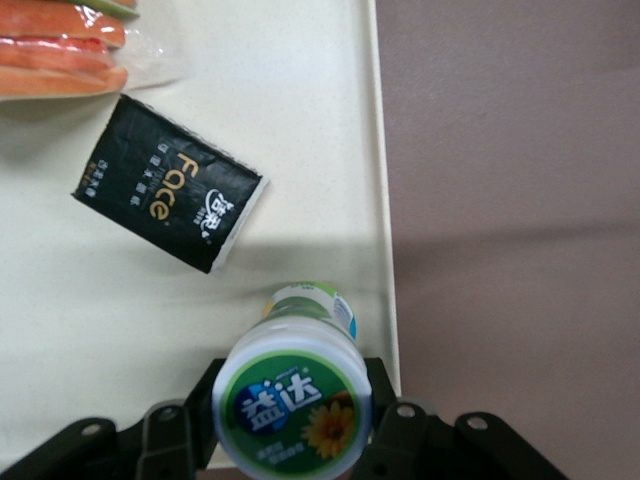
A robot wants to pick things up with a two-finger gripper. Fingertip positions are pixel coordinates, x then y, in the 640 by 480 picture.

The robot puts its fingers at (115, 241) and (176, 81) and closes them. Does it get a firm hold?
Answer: Yes

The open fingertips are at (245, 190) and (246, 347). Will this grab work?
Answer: No

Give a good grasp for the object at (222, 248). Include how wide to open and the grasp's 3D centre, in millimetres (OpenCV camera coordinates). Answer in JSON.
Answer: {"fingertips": [[150, 250], [219, 118]], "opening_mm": 77, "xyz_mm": [-71, -27, 194]}

